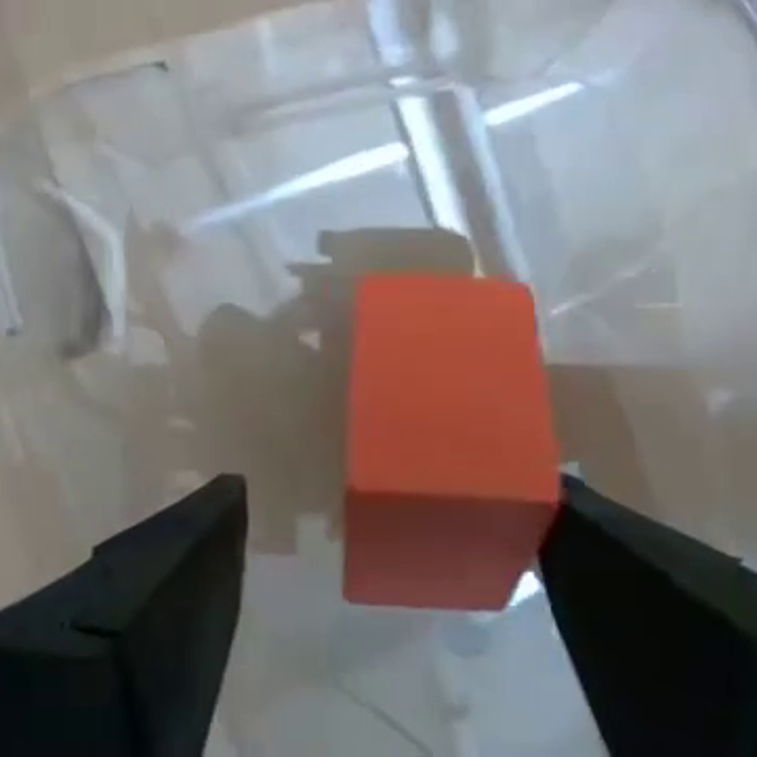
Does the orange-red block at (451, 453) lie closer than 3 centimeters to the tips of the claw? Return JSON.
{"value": true}
